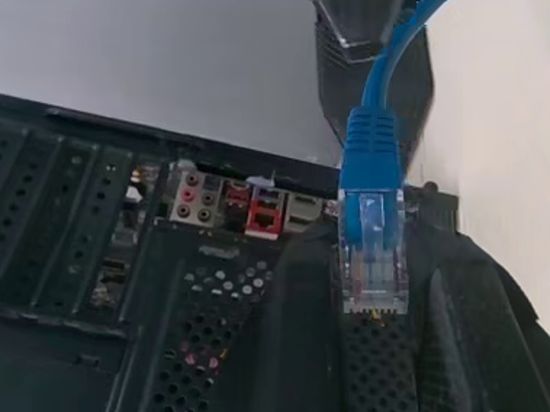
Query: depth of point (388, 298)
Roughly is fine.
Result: 3 inches
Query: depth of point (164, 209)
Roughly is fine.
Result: 13 inches
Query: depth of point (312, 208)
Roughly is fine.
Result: 13 inches
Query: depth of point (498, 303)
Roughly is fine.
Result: 3 inches
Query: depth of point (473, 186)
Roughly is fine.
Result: 14 inches
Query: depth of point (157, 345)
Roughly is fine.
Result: 11 inches
